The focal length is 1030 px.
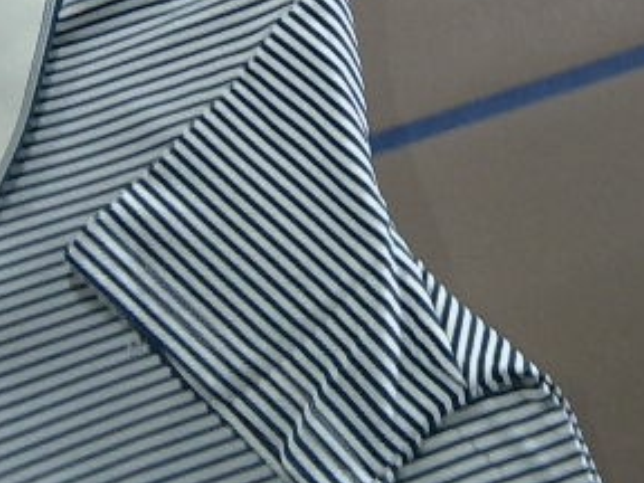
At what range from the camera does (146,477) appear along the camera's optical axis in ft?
1.41

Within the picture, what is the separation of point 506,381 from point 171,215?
156mm

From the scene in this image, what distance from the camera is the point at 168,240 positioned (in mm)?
445

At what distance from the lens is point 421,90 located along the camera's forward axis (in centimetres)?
45.2

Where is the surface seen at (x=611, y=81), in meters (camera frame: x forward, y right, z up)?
(0.435, 0.125, 0.069)

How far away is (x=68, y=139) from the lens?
47.6 centimetres

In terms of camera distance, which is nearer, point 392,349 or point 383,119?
point 392,349

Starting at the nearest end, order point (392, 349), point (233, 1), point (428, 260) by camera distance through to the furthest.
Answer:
point (392, 349) < point (428, 260) < point (233, 1)

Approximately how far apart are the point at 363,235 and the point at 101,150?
130mm

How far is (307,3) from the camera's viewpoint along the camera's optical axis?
17.84 inches

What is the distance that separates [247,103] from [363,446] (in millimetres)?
155

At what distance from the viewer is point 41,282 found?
46.0 centimetres

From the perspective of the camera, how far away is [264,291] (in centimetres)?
43.2

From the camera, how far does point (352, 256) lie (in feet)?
1.38

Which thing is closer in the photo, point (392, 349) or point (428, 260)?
point (392, 349)

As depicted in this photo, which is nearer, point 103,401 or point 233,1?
point 103,401

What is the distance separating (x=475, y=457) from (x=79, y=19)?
0.26m

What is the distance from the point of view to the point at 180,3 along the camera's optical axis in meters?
0.48

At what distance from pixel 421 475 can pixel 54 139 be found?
0.22 meters

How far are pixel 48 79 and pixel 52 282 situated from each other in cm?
9.5

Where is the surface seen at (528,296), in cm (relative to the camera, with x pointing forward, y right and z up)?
(42.4, 8.5, -2.3)

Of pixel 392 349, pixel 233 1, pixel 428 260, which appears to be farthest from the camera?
pixel 233 1

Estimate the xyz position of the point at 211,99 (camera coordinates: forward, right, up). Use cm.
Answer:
(46.6, -4.9, 6.3)
